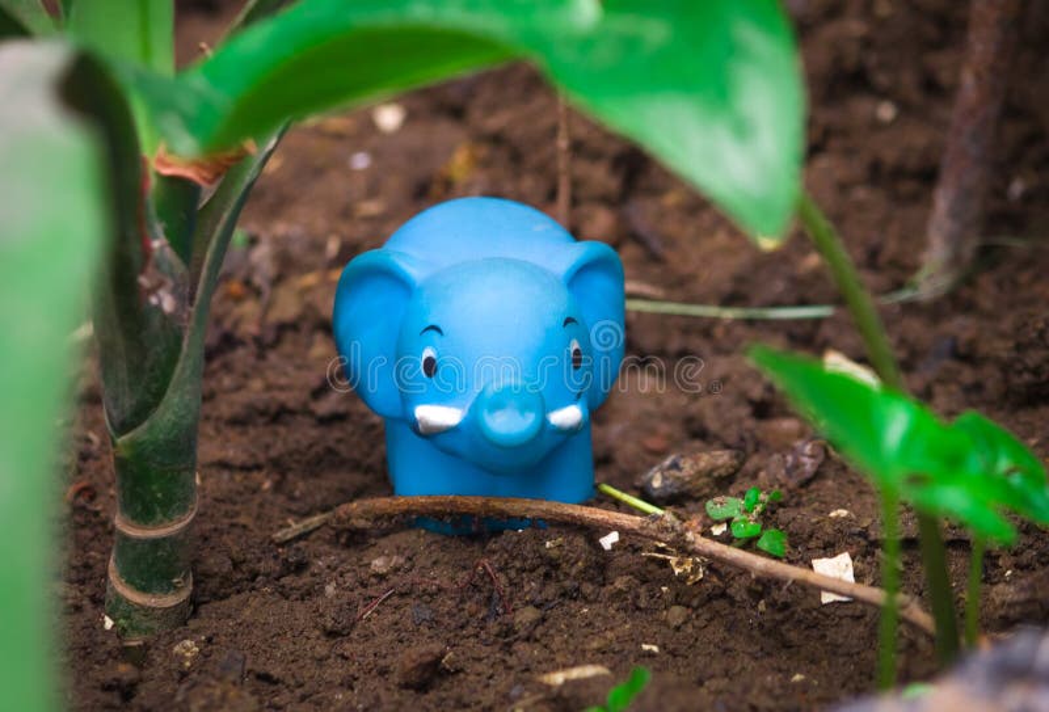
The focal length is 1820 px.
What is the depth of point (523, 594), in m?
0.325
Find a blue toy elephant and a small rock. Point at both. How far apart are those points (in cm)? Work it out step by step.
Blue toy elephant: pixel (484, 348), depth: about 32.0 cm
Small rock: pixel (689, 475), depth: about 35.3 cm
Gap in the image plane: about 4.6 cm
Depth gap = 35.3 - 32.0 = 3.3 cm
Straight-line distance = sqrt(gap in the image plane^2 + depth gap^2) = sqrt(4.6^2 + 3.3^2) = 5.7 cm
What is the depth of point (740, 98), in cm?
24.6
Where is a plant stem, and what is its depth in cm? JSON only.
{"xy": [603, 522], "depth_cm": 32.1}
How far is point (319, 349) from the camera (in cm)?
41.0
